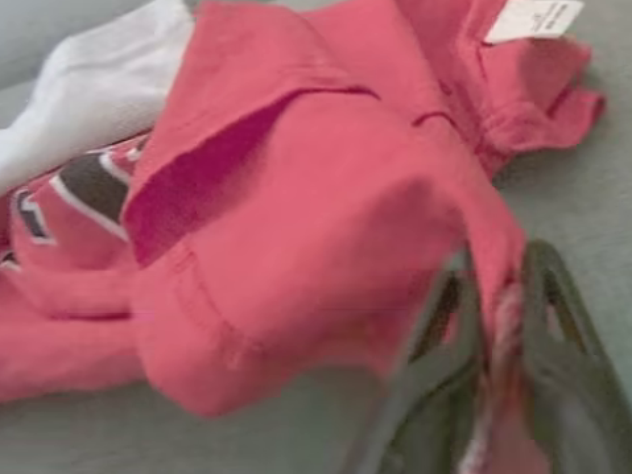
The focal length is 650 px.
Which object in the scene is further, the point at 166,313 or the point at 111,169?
the point at 111,169

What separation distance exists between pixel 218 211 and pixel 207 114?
2.5 centimetres

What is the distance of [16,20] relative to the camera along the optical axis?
67.4 centimetres

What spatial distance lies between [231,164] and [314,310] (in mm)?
47

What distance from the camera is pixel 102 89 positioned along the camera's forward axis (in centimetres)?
24.2

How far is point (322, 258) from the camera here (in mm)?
128

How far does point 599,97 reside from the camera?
21.7 centimetres

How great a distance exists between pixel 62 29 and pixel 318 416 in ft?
1.816

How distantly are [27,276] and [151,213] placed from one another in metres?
0.067

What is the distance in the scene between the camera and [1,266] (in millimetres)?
229

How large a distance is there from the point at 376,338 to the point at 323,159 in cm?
3.9

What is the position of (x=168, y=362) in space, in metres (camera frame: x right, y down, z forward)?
(-0.026, 0.023, 0.139)

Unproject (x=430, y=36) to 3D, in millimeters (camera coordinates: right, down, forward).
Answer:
(37, -66, 211)

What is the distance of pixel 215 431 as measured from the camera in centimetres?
20.4

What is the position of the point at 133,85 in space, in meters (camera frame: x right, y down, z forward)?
(-0.060, -0.052, 0.241)

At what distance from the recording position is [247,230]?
0.480ft

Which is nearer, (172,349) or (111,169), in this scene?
(172,349)

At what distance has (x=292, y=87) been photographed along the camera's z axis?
6.18 inches

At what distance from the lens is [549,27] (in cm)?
19.6
